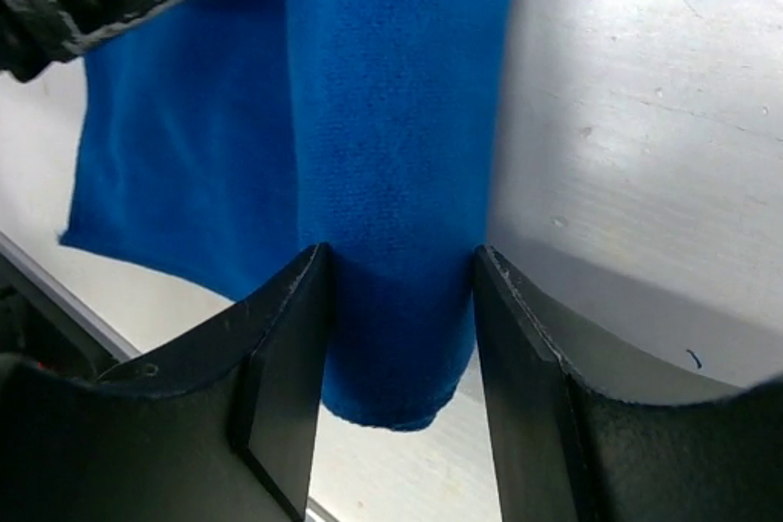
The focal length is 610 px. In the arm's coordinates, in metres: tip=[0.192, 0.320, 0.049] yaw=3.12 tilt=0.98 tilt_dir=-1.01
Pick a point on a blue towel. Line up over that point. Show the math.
Blue towel: pixel (310, 102)
Going straight down, the gripper lands at: (401, 260)
Gap right in the picture ≈ -0.019 m
Gap up in the picture ≈ 0.039 m
Picture right, in the arm's axes = (cos(yaw), sin(yaw)) = (cos(3.12), sin(3.12)) = (-1.000, 0.022)
Picture up, in the arm's axes = (-sin(yaw), cos(yaw)) = (-0.022, -1.000)
Move = gap right × picture right + gap up × picture up = -0.019 × (-1.000, 0.022) + 0.039 × (-0.022, -1.000) = (0.018, -0.039) m
Target = tip + move = (0.192, 0.320) + (0.018, -0.039) = (0.210, 0.281) m
Length of the move = √(0.018² + (-0.039)²) = 0.043 m
Lined up already (within 0.02 m)? 0.043 ≥ 0.02, so no
